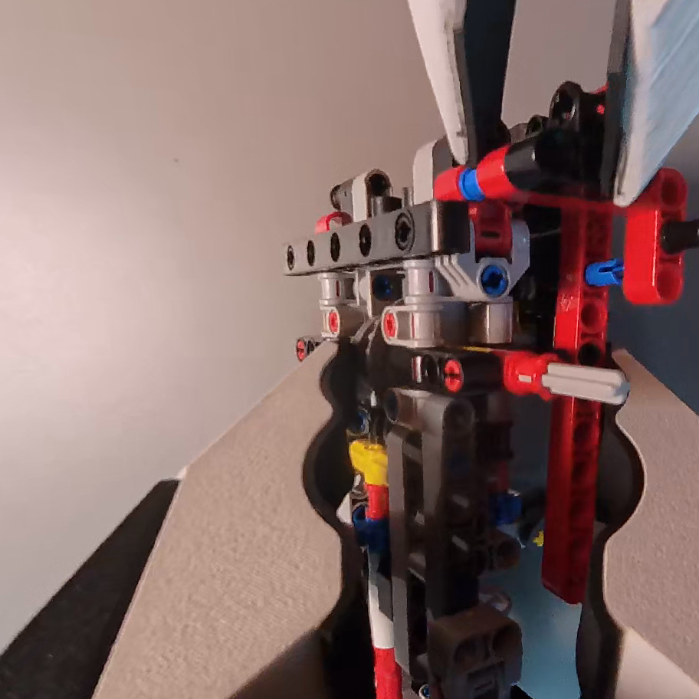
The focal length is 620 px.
how far past point [624, 510] is point [414, 74], depth-wise
[a] 10.1 centimeters
[b] 19.2 centimeters
a
Figure out whether point [433, 19] or point [483, 316] is nearer the camera.
[a] point [433, 19]
[b] point [483, 316]
a
Taking 3 centimeters as the threshold, is point [329, 674] beyond it from the camera?
[a] No
[b] Yes
b
Need depth of point [266, 612] from the camera.
[a] 24.2 centimeters
[b] 7.3 centimeters
[c] 4.0 centimeters
[d] 13.3 centimeters
b
So is point [659, 34] further from the camera than 20 centimeters, would you say?
[a] No
[b] Yes
a
Could you work out the distance between point [433, 19] and point [414, 74]?
[a] 10.9 centimeters
[b] 4.2 centimeters
[c] 6.8 centimeters
a
